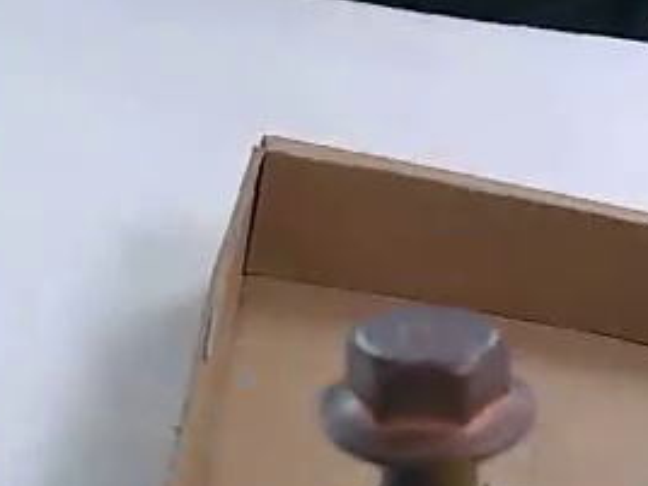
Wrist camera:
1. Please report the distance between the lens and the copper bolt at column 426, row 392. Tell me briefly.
About 10.4 centimetres from the camera.
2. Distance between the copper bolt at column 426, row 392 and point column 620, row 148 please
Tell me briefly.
Roughly 30.7 centimetres in a straight line.
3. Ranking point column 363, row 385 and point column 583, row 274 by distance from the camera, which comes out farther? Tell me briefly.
Point column 583, row 274 is further.
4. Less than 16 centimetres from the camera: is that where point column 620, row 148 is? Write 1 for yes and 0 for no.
0
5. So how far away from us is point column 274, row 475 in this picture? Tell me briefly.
The camera is 24.9 centimetres from point column 274, row 475.
